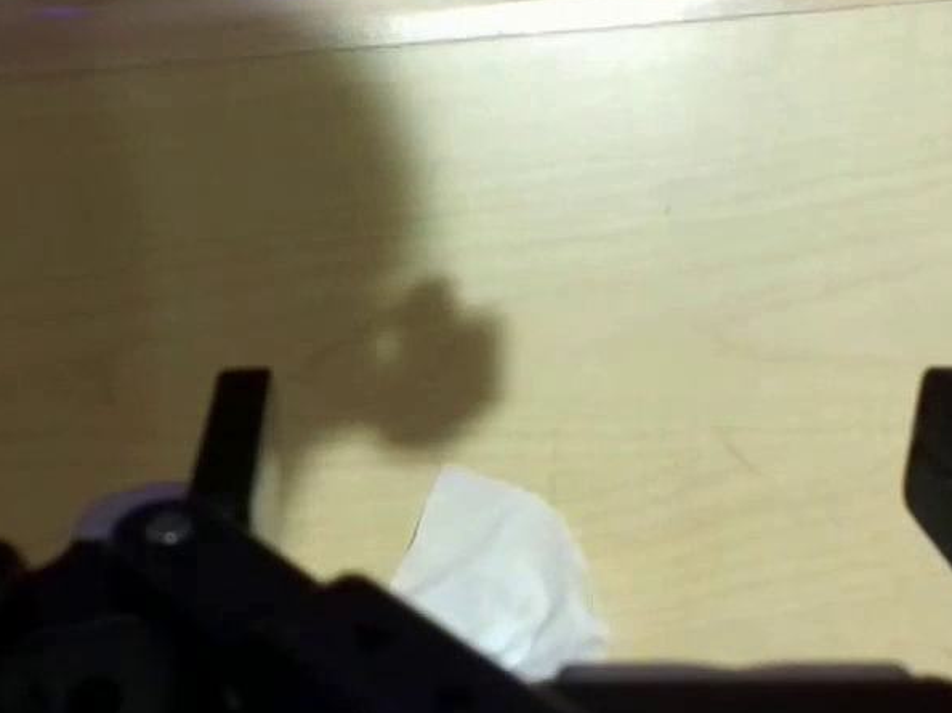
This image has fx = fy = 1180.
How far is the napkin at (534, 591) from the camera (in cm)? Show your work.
Real size ≈ 8.4 cm
Edges: (420, 515), (607, 640)
Size in pixels = sqrt((607 - 420)^2 + (640 - 515)^2) = 225 px
Depth = focal length * real size / size in pixels = 1180 * 8.4 / 225 = 44.1 cm
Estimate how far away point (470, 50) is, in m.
0.390
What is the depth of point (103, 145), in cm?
38.7
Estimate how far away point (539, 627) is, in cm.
42.8
